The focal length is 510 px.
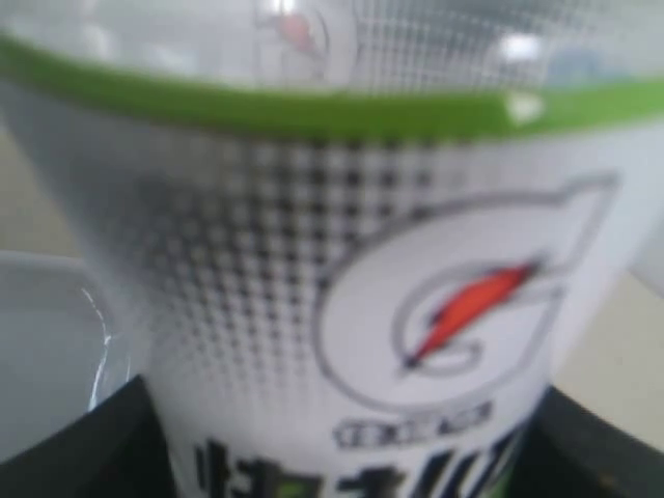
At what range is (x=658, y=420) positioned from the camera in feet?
0.78

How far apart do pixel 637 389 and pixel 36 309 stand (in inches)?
10.44

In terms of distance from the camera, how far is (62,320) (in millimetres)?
180

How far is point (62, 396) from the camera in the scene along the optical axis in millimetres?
161

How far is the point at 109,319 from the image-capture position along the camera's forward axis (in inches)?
7.25

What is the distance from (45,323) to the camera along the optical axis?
0.585 feet

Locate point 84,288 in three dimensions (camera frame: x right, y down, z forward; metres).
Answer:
(-0.091, 0.022, 0.191)

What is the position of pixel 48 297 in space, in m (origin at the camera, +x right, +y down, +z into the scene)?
(-0.101, 0.024, 0.186)

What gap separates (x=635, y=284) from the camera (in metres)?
0.32

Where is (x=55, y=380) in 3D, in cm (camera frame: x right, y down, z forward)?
(-8.8, 4.8, 16.4)

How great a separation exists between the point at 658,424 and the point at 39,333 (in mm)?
261

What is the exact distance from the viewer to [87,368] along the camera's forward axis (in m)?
0.17

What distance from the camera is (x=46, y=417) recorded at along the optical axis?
155 mm

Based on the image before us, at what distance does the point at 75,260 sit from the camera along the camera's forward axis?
200 millimetres

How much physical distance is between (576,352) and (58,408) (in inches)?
8.97

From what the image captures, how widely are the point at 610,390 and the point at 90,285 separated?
0.23m

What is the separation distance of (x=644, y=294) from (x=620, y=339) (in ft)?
0.20
